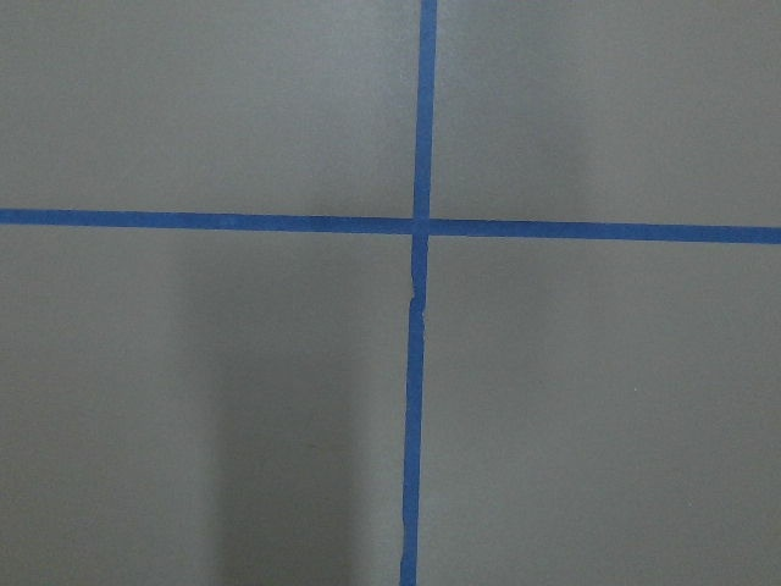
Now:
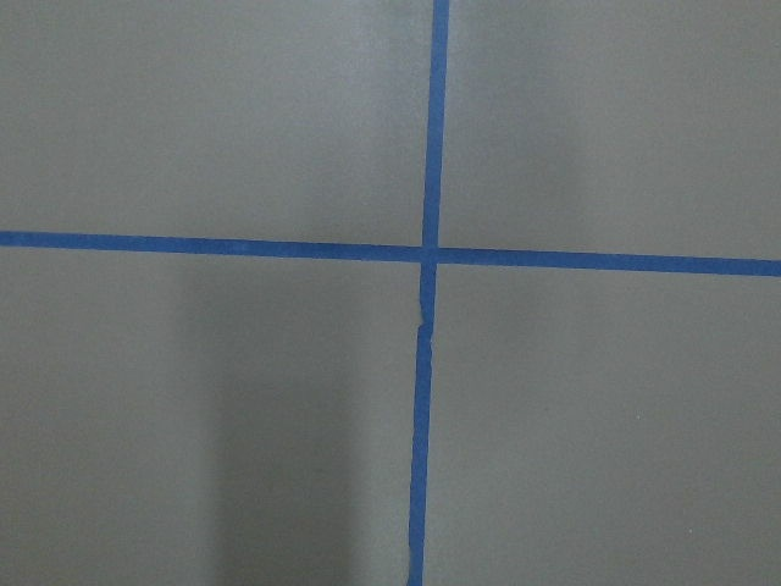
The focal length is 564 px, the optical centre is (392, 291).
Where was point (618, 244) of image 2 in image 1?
[614, 213]
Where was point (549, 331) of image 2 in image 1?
[544, 303]
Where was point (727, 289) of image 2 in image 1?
[728, 258]
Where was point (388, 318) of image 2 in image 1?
[380, 291]
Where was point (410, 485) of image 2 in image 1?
[404, 460]
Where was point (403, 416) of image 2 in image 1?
[396, 391]
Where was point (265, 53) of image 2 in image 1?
[252, 23]
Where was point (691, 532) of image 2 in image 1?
[691, 507]
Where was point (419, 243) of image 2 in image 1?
[410, 215]
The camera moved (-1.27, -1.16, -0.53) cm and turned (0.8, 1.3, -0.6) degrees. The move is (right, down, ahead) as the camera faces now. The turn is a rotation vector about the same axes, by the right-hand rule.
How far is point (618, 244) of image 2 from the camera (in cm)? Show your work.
In image 1: (614, 213)
Lens distortion: small
Without the rotation = (614, 213) rotated by (-0.8, -1.3, 0.6) degrees = (600, 224)
Parallax in y = 224 - 244 = -20 px
Pixels from centre = 224 - 291 = -67 px
Depth = (focal length * move down - pixels from centre * move ahead) / parallax = (564 * (-1.16) - (-67) * (-0.53)) / (-20) = (-654.24 - 35.51) / (-20) = -689.75 / (-20) = 34.5 cm
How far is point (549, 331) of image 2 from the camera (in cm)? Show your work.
In image 1: (544, 303)
Lens distortion: small
Without the rotation = (544, 303) rotated by (-0.8, -1.3, 0.6) degrees = (530, 312)
Parallax in x = 530 - 549 = -19 px
Pixels from centre = 530 - 392 = 138 px
Depth = (focal length * move right - pixels from centre * move ahead) / parallax = (564 * (-1.27) - 138 * (-0.53)) / (-19) = (-716.28 - (-73.14)) / (-19) = -643.14 / (-19) = 33.8 cm
